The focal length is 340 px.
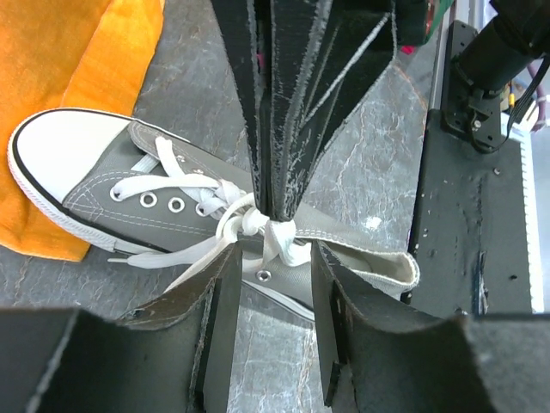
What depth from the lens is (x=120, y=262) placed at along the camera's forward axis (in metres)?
0.22

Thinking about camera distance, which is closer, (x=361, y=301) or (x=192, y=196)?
(x=361, y=301)

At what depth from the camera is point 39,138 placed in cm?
19.4

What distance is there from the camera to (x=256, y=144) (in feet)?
0.38

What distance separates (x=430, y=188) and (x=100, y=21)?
1.015 feet

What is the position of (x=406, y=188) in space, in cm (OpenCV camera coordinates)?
(11.7, -1.7, 31.0)

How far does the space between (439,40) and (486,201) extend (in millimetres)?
230

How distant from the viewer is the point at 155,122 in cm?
26.9

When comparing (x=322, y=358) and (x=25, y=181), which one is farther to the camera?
(x=25, y=181)

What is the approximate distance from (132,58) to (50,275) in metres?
0.17

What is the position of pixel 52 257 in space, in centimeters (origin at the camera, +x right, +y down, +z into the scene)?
(-13.7, 3.0, 20.1)

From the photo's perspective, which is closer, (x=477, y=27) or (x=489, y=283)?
(x=489, y=283)

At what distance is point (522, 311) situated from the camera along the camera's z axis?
0.927ft

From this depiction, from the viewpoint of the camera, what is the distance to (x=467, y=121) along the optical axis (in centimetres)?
35.6

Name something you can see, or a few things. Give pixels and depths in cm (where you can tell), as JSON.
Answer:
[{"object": "laces", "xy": [186, 254]}, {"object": "shoe", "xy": [103, 194], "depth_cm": 18.8}]

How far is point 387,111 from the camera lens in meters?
0.35

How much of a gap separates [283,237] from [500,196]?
289mm

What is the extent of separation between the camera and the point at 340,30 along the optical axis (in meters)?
0.11
